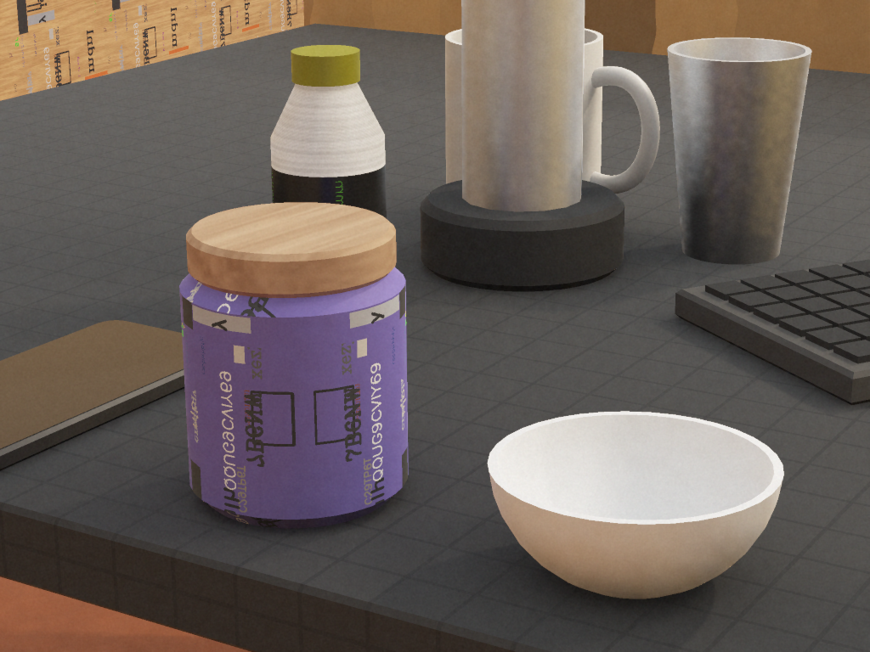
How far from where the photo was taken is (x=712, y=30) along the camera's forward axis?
4.854 feet

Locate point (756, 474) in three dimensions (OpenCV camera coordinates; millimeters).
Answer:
(104, 48, 607)

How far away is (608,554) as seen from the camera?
0.56 metres

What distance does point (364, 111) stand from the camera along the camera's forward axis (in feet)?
2.68

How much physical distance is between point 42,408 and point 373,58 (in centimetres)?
82.2

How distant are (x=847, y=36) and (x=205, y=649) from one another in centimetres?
89.1

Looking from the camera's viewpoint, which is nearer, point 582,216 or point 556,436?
point 556,436

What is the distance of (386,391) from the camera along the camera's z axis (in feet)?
2.09

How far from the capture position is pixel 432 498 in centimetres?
66.3

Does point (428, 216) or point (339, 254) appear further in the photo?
point (428, 216)

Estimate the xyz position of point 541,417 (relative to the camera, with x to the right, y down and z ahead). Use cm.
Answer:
(4.2, 3.6, 73.9)

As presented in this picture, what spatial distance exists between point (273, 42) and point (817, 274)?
81.3 cm

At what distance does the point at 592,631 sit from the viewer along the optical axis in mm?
567

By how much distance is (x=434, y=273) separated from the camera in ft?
3.03

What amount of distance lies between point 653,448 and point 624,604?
0.232 ft

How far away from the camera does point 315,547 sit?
626 millimetres

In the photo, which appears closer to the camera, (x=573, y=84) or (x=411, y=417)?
(x=411, y=417)
